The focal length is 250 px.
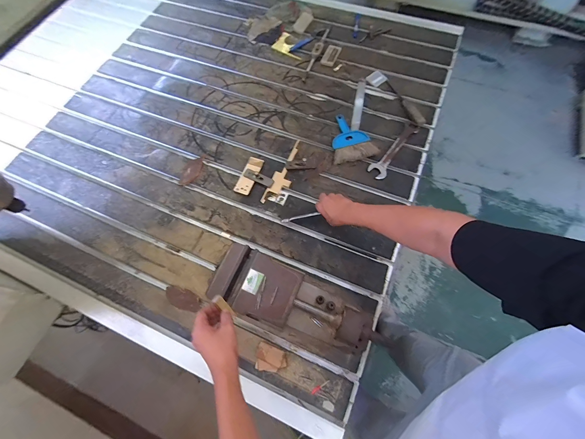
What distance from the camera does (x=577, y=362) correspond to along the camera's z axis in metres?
0.205

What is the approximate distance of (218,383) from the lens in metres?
0.385

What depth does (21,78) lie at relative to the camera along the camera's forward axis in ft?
3.293

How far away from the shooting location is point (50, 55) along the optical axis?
3.490ft

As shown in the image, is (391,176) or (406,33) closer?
(391,176)

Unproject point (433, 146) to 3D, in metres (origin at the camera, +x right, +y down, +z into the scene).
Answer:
(0.968, -0.501, 1.715)

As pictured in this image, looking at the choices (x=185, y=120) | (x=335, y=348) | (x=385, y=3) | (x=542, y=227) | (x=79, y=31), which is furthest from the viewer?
(x=385, y=3)

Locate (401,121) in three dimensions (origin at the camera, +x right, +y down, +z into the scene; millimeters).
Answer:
(373, -337, 859)

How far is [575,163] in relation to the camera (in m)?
1.568

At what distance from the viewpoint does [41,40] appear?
1.087 meters

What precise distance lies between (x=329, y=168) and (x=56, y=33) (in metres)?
1.367

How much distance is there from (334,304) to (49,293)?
30.79 inches

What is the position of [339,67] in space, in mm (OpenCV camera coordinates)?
(178, -581, 956)

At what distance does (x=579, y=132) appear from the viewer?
1.809m

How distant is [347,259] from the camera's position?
703mm

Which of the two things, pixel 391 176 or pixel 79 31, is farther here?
pixel 79 31

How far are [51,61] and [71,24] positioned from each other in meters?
0.232

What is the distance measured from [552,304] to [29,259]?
117.1cm

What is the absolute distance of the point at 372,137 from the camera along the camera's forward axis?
0.830 metres

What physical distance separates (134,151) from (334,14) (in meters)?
0.955

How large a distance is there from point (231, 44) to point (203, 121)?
40.5cm

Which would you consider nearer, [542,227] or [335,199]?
[335,199]

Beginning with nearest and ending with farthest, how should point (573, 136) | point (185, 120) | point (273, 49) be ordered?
point (185, 120) < point (273, 49) < point (573, 136)
